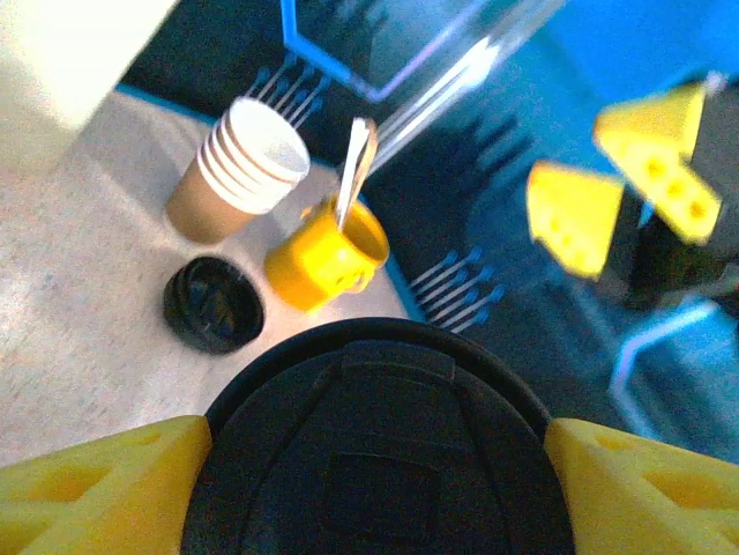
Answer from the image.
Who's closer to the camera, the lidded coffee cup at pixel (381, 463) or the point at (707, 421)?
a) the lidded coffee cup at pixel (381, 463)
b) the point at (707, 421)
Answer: a
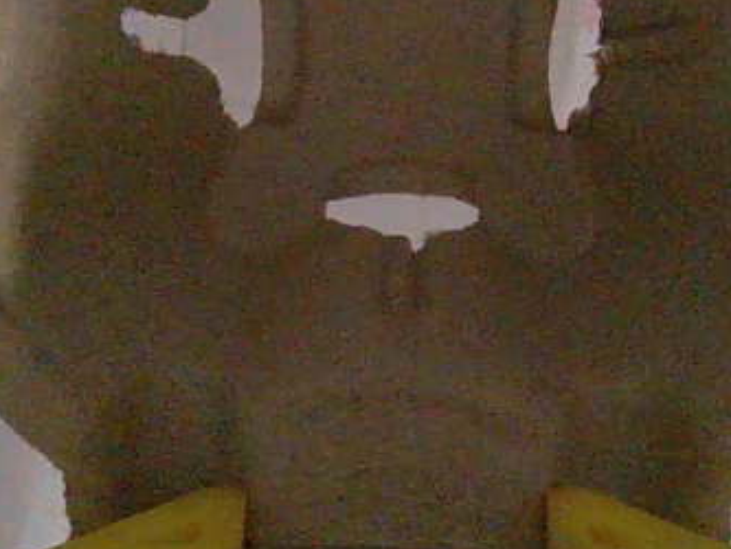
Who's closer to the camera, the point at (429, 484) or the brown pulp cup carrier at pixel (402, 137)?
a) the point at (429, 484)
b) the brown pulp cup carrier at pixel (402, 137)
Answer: a
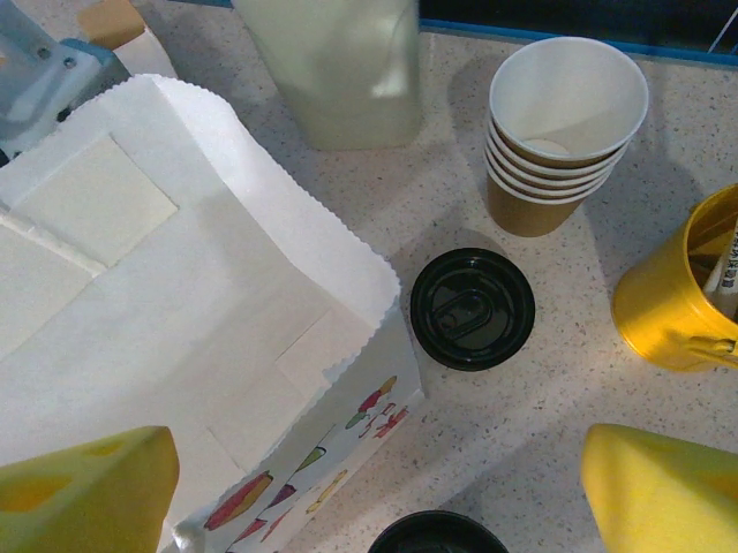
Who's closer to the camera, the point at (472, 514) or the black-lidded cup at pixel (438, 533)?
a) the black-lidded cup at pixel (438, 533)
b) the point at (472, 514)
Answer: a
